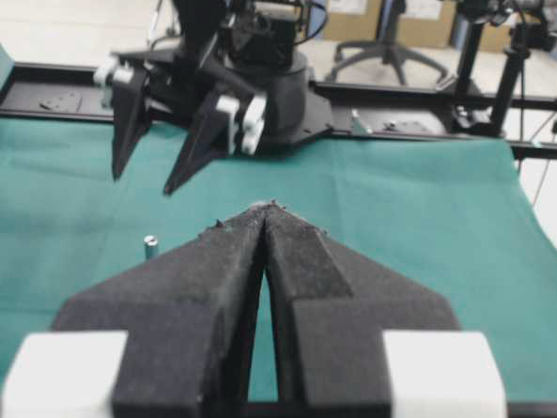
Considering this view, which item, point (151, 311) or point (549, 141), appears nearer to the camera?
point (151, 311)

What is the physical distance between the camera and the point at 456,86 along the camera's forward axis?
0.905 m

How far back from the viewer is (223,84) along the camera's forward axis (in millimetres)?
431

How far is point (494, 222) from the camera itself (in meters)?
0.608

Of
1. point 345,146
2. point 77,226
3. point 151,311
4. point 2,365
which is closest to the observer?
point 151,311

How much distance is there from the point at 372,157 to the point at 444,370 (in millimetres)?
661

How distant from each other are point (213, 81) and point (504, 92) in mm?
535

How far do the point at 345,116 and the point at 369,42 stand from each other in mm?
2123

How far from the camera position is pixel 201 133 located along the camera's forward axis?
411 mm

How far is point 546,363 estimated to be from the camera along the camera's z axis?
461 mm

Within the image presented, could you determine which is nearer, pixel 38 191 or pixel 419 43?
pixel 38 191

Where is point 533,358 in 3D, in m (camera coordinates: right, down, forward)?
(0.196, 0.115, 0.464)

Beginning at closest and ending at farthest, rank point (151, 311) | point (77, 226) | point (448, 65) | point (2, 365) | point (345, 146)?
point (151, 311) → point (2, 365) → point (77, 226) → point (345, 146) → point (448, 65)

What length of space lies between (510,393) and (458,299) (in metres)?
0.095

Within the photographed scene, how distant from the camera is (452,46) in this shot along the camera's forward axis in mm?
3106

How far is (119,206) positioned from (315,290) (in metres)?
0.540

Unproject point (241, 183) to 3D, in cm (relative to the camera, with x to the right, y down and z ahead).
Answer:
(-3.9, -2.7, 63.5)

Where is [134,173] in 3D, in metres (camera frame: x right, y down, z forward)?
(-0.154, -0.038, 0.636)

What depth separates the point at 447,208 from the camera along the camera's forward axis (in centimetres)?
62.3

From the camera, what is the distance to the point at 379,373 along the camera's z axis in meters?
0.053

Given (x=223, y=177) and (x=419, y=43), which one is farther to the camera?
(x=419, y=43)

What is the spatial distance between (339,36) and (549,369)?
273.0 centimetres

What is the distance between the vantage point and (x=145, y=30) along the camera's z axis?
3.171 m
